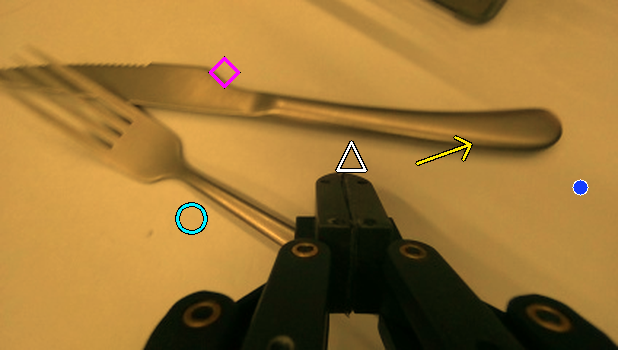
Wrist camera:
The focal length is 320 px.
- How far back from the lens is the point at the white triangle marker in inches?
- 4.6 in.
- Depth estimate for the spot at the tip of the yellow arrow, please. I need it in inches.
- 4.5 in.
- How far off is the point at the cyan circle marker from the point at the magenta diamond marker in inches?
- 2.4 in.
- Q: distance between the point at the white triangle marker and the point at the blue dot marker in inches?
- 3.1 in.
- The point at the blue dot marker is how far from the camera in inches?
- 4.2 in.
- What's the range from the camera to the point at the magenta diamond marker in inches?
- 5.1 in.
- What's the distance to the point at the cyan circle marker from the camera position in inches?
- 4.4 in.
